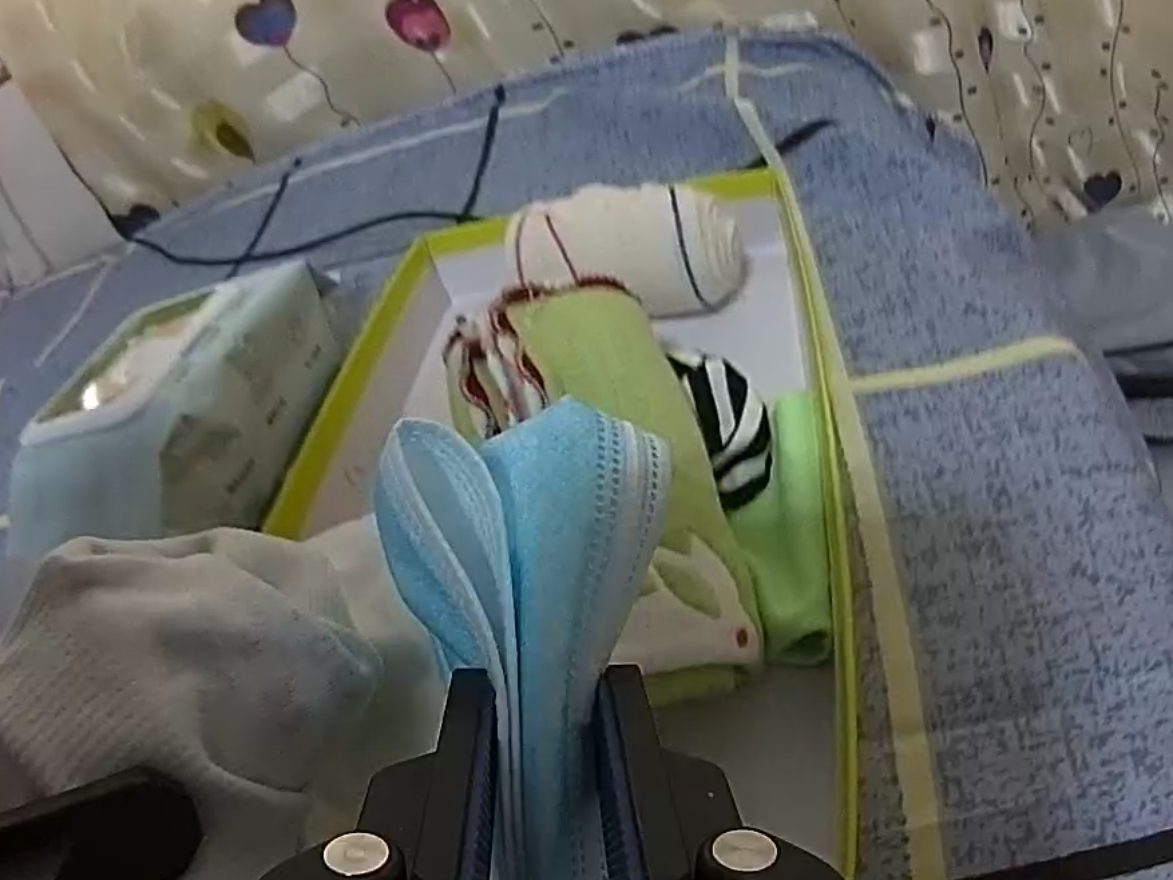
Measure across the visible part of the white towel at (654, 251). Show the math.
Actual size ≈ 8.1 cm
Opposite edges: (508, 251), (742, 251)
Apparent size = 742 − 508 = 234 px
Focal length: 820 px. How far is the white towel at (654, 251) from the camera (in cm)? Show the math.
Distance from the camera = focal length × actual size ÷ apparent size = 820 × 8.1 ÷ 234 = 28.4 cm
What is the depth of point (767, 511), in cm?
19.3
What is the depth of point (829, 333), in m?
0.250
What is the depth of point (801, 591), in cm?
17.8
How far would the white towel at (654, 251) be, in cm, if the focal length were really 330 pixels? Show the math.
Distance from the camera = focal length × actual size ÷ apparent size = 330 × 8.1 ÷ 234 = 11.4 cm
